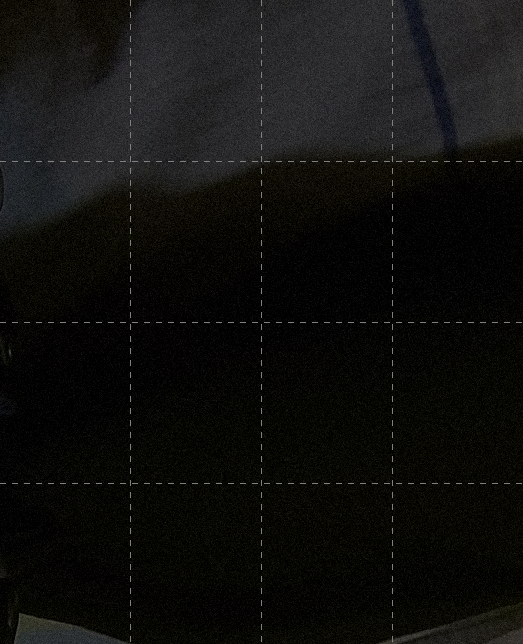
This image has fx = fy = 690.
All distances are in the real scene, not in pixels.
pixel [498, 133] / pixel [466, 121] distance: 1.0 centimetres.
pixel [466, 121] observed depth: 15.3 centimetres.
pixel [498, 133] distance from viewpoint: 15.8 centimetres.
